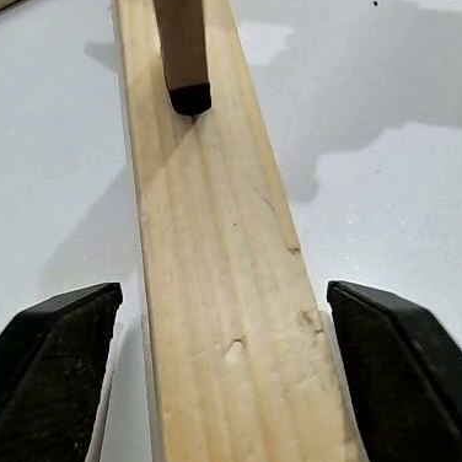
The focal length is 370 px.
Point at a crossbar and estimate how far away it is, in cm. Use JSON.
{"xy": [176, 22], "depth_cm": 9.6}
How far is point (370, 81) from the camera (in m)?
0.139
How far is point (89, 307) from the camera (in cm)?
8.9
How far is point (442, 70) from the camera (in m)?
0.138
